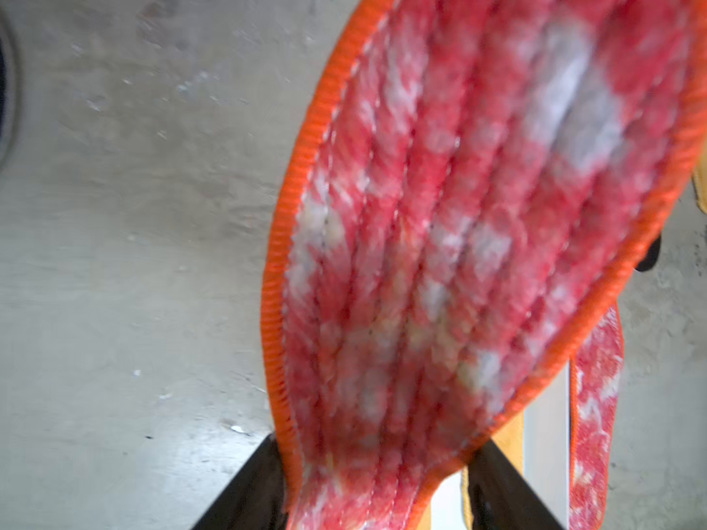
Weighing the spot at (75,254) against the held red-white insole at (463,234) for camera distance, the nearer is the held red-white insole at (463,234).
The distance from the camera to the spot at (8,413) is 19 cm.
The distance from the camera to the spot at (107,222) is 21 cm.
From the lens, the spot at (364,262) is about 7 cm away.
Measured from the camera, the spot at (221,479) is 22 cm away.
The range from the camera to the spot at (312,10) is 24 cm.
